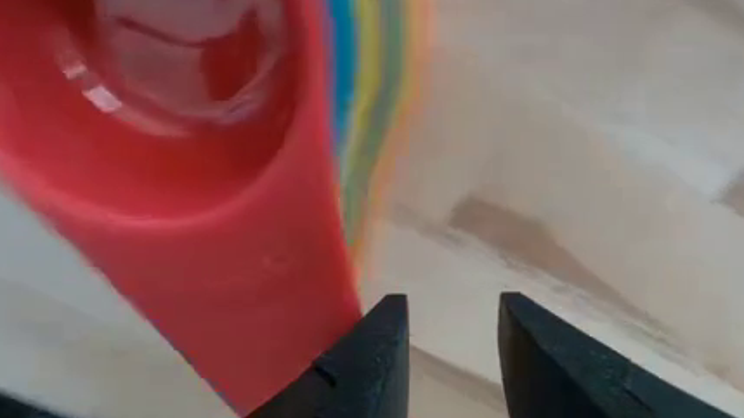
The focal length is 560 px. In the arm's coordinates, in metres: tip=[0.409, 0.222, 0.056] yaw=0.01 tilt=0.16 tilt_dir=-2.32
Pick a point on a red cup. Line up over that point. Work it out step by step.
Red cup: at (111, 26)
Where the gripper would land: (466, 191)
Offset right in the image ≈ -0.088 m
Offset up in the image ≈ 0.046 m
Image right, in the arm's axes = (cos(yaw), sin(yaw)) = (cos(0.01), sin(0.01)) = (1.000, 0.010)
Image up, in the arm's axes = (-sin(yaw), cos(yaw)) = (-0.010, 1.000)
Move = offset right × image right + offset up × image up = -0.088 × (1.000, 0.010) + 0.046 × (-0.010, 1.000) = (-0.088, 0.045) m
Goal = tip + move = (0.409, 0.222) + (-0.088, 0.045) = (0.321, 0.267) m
Length of the move = √((-0.088)² + 0.045²) = 0.099 m
Lined up before the move (within 0.02 m)? 0.099 ≥ 0.02, so no
